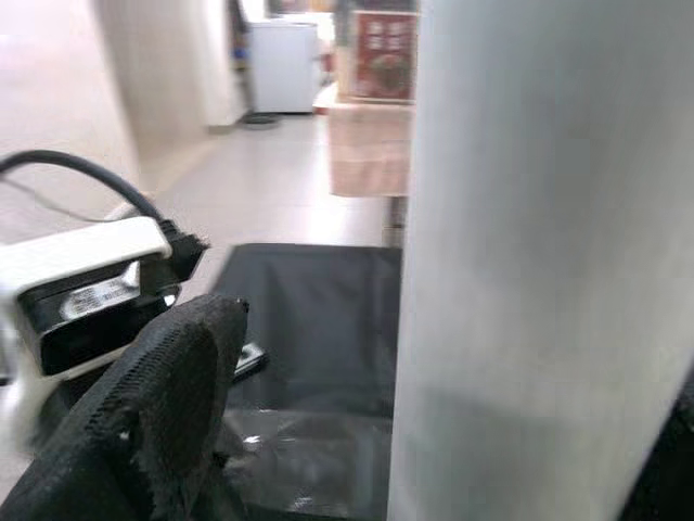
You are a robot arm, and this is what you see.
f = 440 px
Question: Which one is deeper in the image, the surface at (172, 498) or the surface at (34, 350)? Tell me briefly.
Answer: The surface at (34, 350), I'd say.

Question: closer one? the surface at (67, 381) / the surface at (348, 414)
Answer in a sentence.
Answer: The surface at (67, 381) is nearer.

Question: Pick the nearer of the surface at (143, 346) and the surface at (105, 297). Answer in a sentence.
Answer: The surface at (143, 346) is closer to the camera.

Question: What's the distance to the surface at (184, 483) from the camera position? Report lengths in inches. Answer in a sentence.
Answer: It's roughly 2.7 in from the lens.

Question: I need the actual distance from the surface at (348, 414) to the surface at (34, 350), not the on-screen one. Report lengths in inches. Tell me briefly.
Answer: approx 9.0 in

